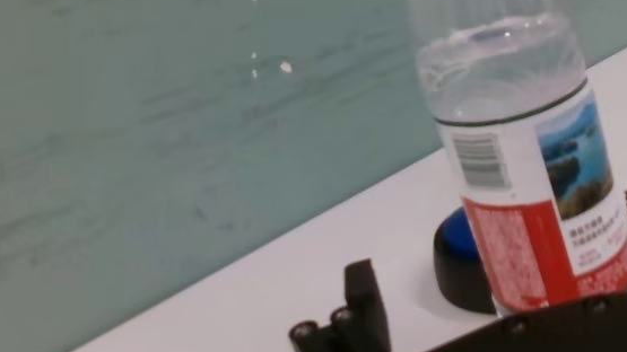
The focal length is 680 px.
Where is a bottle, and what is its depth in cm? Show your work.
Position in the image: (501, 63)
Opposite edges: (427, 104), (580, 52)
Apparent size = √((580 − 427)² + (104 − 52)²) = 162 px
True size ≈ 6.3 cm
Distance from the camera = focal length × true size ÷ apparent size = 680 × 6.3 ÷ 162 = 26.4 cm
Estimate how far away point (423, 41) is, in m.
0.273
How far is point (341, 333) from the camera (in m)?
0.161
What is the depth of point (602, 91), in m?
0.620
